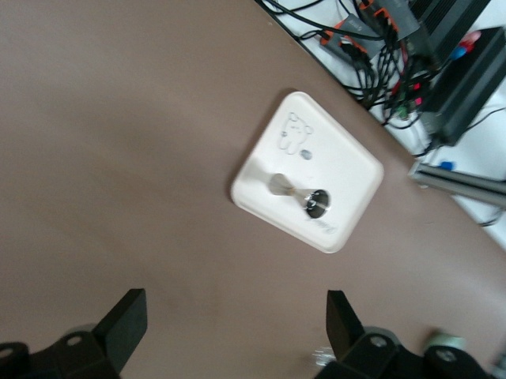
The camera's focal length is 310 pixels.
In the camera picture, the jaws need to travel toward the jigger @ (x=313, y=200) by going up.
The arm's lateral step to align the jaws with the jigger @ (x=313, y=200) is 9 cm to the right.
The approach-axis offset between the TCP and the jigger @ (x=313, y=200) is 29 cm.
